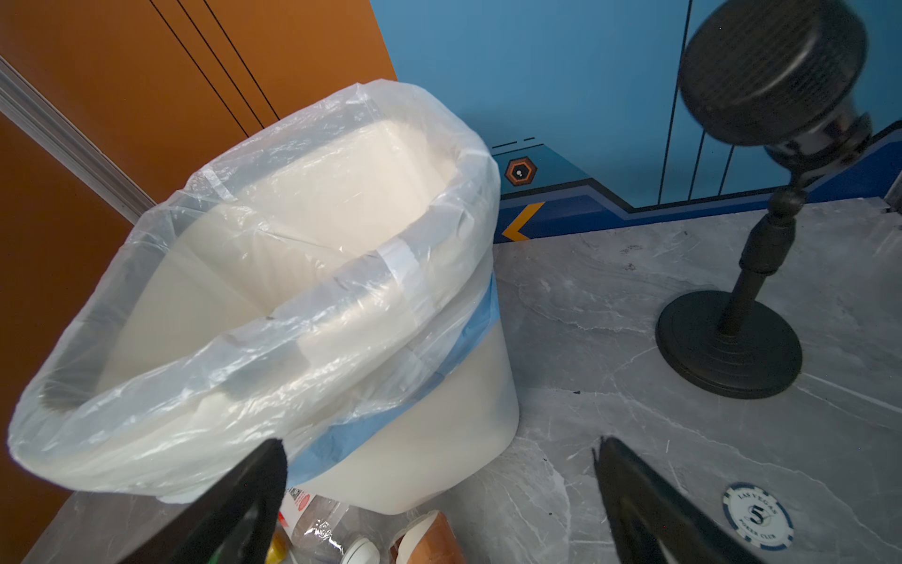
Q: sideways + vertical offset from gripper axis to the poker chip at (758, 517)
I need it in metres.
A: 0.250 right and 0.182 down
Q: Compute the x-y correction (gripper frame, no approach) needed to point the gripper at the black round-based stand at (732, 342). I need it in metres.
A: 0.294 right and 0.111 down
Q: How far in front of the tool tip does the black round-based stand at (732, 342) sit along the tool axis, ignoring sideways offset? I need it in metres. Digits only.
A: 0.187
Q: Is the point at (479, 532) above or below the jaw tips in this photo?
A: below
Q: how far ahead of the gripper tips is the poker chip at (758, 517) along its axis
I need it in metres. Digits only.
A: 0.076
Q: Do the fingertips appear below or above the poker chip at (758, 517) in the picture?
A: above
